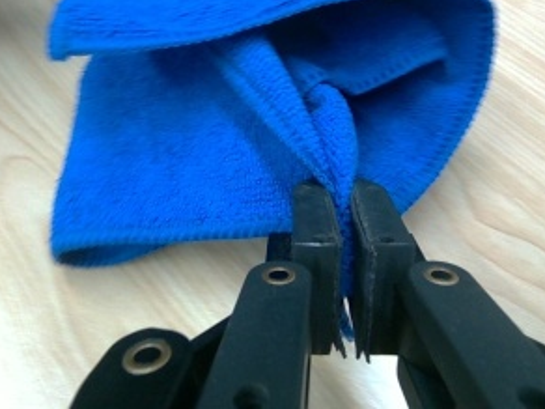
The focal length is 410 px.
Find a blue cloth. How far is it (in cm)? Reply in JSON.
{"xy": [282, 73], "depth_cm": 10.2}
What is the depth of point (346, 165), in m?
0.103
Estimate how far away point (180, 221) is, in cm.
10.6
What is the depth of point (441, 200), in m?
0.152
